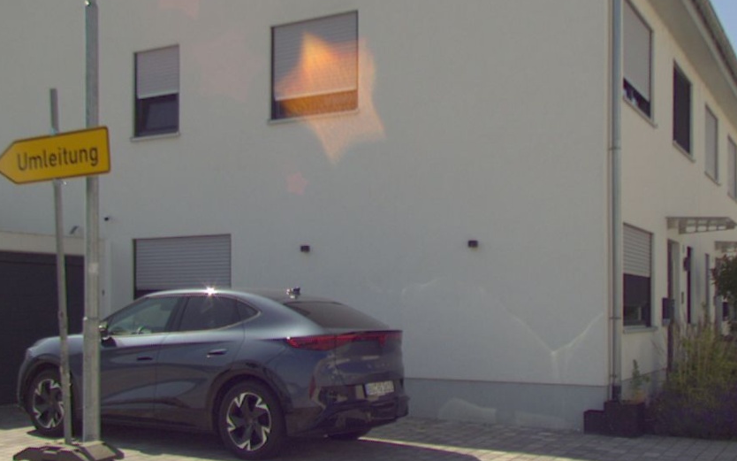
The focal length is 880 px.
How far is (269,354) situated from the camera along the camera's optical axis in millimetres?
7923

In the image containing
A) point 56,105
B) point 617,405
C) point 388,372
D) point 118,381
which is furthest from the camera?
point 56,105

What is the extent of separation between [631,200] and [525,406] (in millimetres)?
2918

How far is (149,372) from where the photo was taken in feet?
28.2

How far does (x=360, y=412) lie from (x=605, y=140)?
14.7 feet

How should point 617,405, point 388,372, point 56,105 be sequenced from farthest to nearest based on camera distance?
1. point 56,105
2. point 617,405
3. point 388,372

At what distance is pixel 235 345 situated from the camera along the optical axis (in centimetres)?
819

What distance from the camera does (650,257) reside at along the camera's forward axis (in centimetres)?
1257

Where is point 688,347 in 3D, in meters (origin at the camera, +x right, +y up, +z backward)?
(4.47, -1.59, -12.25)

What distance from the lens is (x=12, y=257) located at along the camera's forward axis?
1248cm

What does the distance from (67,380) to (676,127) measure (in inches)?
394

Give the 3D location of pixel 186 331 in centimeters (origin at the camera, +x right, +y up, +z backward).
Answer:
(-177, -95, -852)

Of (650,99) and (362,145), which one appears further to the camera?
(650,99)

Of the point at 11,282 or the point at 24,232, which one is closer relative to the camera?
the point at 11,282

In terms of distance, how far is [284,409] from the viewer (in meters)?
7.84

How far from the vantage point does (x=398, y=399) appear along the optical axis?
832 cm

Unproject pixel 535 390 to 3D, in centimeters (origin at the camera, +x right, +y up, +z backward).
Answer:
(200, -186, -1044)

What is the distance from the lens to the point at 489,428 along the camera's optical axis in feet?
33.2

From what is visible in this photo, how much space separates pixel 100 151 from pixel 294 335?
237cm

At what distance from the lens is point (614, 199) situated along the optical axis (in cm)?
1049

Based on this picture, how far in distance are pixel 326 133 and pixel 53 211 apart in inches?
211

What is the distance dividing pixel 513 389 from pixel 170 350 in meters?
4.26

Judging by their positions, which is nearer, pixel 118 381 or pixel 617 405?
pixel 118 381
